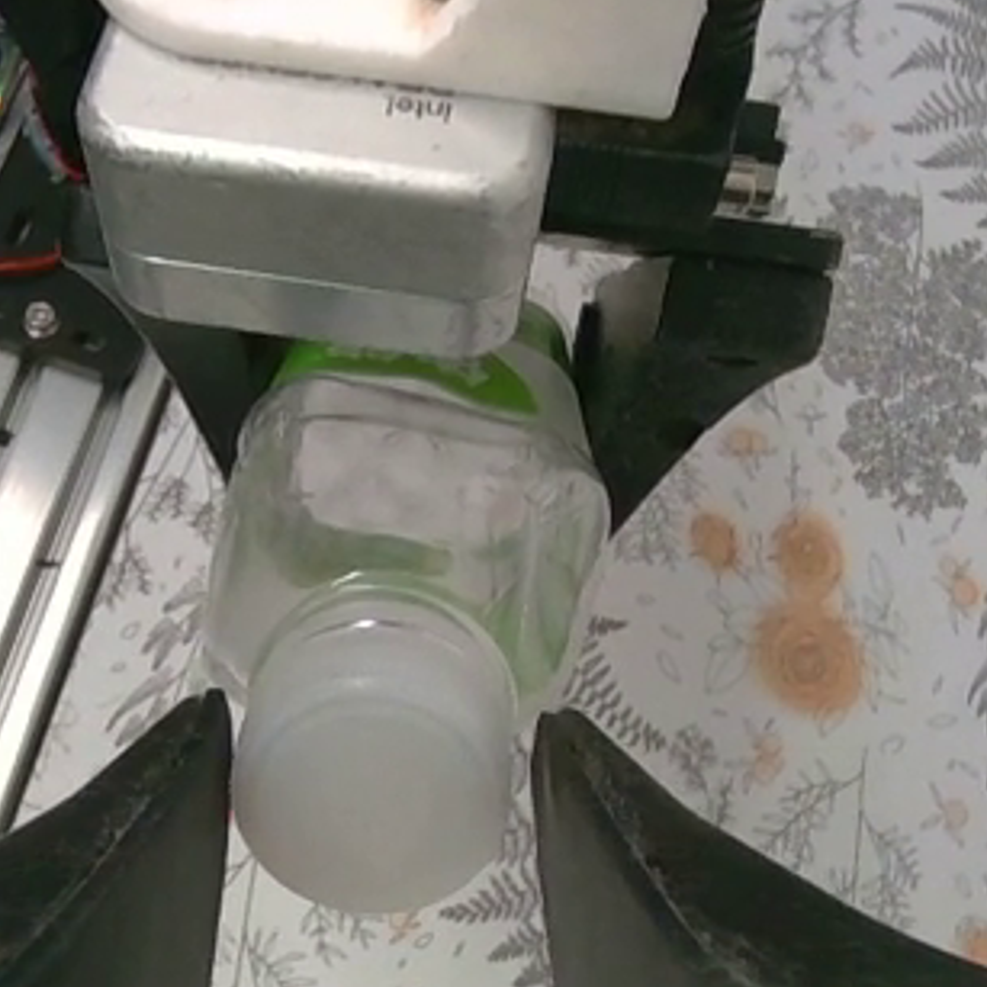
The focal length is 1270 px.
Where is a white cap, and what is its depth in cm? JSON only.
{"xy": [371, 769], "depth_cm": 14.1}
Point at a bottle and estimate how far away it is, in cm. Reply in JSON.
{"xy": [413, 532], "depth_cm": 16.9}
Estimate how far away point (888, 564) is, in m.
0.495
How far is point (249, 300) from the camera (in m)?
0.144
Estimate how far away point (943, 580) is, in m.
0.498
